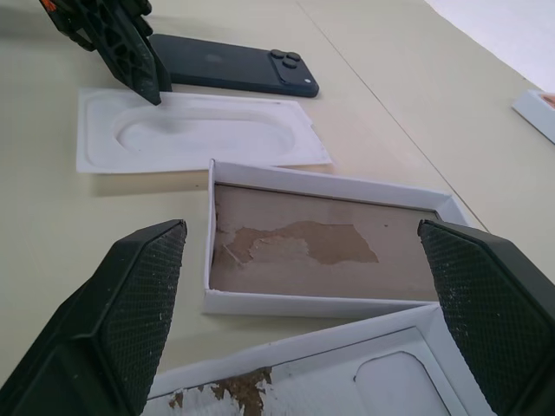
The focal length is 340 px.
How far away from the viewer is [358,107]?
36.0cm

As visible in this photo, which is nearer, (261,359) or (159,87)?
(261,359)

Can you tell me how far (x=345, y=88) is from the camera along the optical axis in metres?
0.38

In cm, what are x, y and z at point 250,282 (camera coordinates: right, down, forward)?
(-1.2, 4.1, 18.4)

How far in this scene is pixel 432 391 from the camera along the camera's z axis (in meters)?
0.17

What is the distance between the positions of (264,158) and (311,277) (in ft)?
0.34

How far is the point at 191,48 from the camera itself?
1.104 ft

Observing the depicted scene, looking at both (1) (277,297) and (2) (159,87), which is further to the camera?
(2) (159,87)

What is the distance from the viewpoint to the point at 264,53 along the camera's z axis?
1.232ft

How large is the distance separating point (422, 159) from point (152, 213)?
25.0 cm

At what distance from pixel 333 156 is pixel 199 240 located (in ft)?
0.47

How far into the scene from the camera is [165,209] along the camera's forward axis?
20.4cm

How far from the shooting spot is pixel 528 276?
0.211ft

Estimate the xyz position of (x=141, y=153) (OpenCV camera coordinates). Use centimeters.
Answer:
(-8.7, -3.6, 22.5)

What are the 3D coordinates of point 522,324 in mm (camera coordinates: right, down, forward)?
(45, 21, 61)

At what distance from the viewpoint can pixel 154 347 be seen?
3.01 inches

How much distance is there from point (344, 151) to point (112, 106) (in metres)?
0.19

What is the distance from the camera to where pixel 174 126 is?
0.25 m

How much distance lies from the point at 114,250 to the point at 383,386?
0.15 m

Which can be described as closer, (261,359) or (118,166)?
(261,359)

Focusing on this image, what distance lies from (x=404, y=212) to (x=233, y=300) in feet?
0.51
